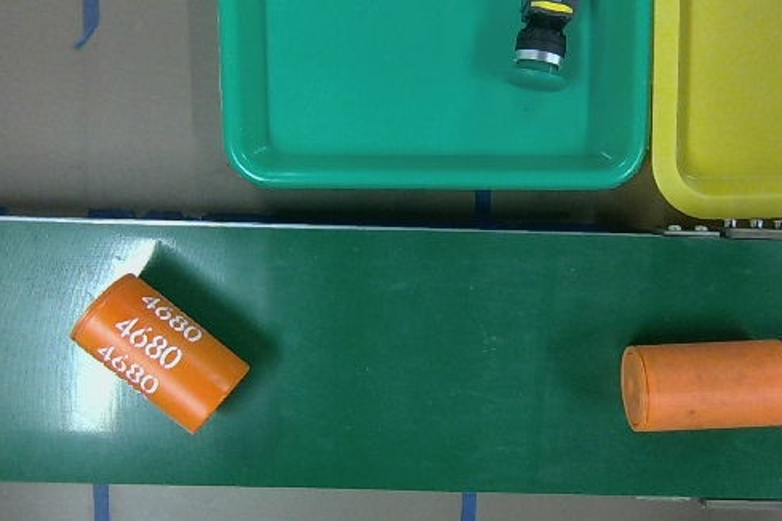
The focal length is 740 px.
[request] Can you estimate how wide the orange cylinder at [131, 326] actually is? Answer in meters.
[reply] about 0.045 m
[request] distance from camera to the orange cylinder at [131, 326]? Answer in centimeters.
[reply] about 39.0 cm
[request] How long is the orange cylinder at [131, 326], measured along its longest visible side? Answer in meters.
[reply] about 0.083 m
